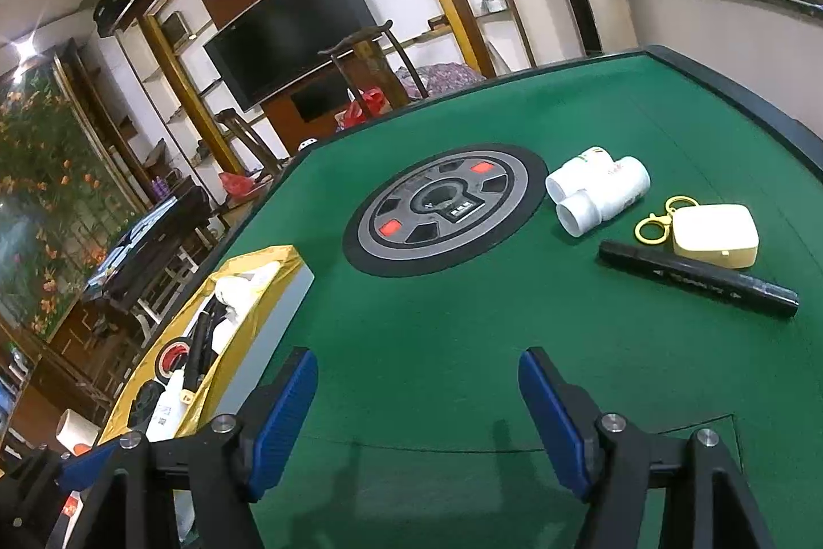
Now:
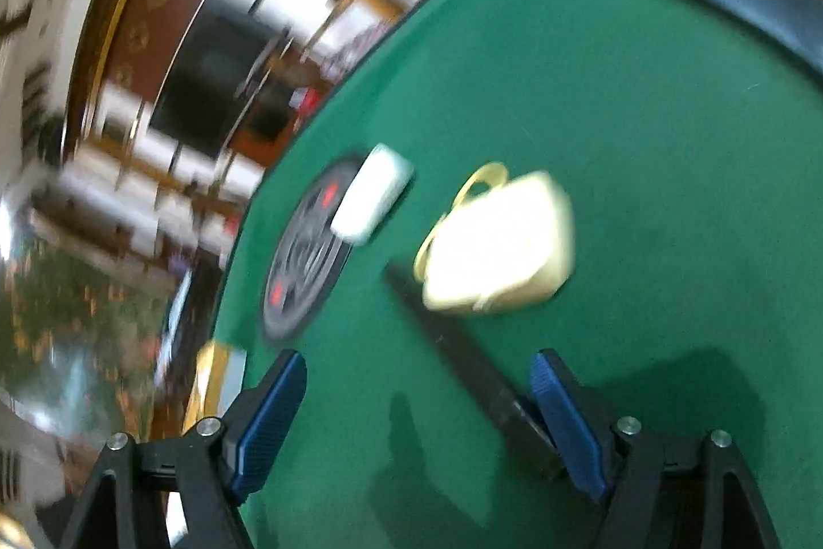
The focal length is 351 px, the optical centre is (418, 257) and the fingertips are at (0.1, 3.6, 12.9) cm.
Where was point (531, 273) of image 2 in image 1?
[749, 247]
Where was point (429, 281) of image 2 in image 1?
[676, 238]
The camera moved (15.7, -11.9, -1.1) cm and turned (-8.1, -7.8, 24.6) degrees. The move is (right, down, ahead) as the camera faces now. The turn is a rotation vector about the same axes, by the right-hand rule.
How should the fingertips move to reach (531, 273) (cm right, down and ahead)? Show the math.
Same point in image 1: (749, 247)
Lens distortion: too large to triangulate
Estimated depth ≈ 11.7 cm
Right of the camera = (x - centre x) * depth / focal length = (531 - 418) * 11.7 / 351 = 3.8 cm
Down from the camera = (y - centre y) * depth / focal length = (273 - 257) * 11.7 / 351 = 0.5 cm
From the fingertips = (right, down, depth) - fingertips = (3.8, 0.5, 11.7) - (0.1, 3.6, 12.9) = (3.7, -3.1, -1.2) cm
Between the fingers? no
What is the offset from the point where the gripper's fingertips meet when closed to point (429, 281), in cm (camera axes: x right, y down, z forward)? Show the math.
Same point in image 1: (676, 238)
Lens distortion: too large to triangulate
Estimated depth ≈ 15.8 cm
Right of the camera = (x - centre x) * depth / focal length = (429 - 418) * 15.8 / 351 = 0.5 cm
Down from the camera = (y - centre y) * depth / focal length = (281 - 257) * 15.8 / 351 = 1.1 cm
From the fingertips = (right, down, depth) - fingertips = (0.5, 1.1, 15.8) - (0.1, 3.6, 12.9) = (0.4, -2.5, 2.9) cm
Between the fingers? no
